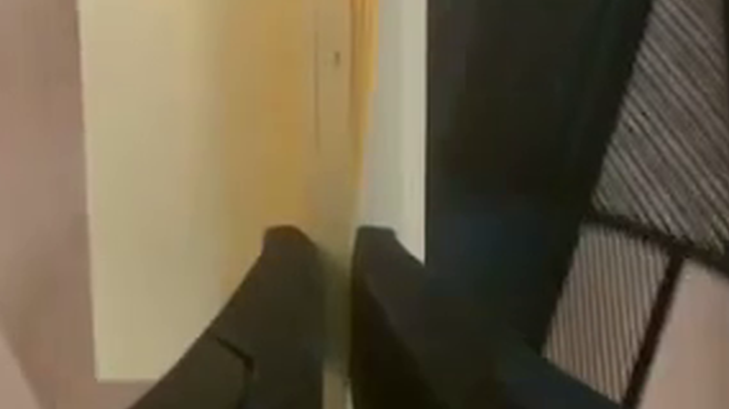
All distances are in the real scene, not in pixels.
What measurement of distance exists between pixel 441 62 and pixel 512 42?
0.090ft

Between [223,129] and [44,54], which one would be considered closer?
[223,129]

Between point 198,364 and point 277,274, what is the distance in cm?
2.2

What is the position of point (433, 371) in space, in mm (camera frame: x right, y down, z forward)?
(5, 14, 73)

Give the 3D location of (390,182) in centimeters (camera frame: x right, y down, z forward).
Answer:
(0.3, -0.3, 12.1)

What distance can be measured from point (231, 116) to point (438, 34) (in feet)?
0.428

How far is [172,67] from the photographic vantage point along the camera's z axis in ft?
0.397

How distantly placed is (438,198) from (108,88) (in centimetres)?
14.3

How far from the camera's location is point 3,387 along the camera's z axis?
226 mm

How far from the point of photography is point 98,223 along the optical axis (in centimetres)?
12.6

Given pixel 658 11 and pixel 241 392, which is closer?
pixel 241 392

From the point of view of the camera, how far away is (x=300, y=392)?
67 mm

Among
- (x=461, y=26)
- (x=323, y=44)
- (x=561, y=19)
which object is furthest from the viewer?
(x=561, y=19)

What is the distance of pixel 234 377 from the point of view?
0.221 ft

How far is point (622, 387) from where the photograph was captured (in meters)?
0.295

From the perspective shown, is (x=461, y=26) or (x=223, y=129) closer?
(x=223, y=129)

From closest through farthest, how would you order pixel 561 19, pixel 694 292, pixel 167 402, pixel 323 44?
1. pixel 167 402
2. pixel 323 44
3. pixel 561 19
4. pixel 694 292

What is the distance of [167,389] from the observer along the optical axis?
0.065 m

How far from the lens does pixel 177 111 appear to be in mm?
122

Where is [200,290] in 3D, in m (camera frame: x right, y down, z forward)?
(-0.026, 0.013, 0.127)

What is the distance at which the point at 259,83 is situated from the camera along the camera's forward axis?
4.77 inches

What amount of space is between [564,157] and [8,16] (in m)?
0.174
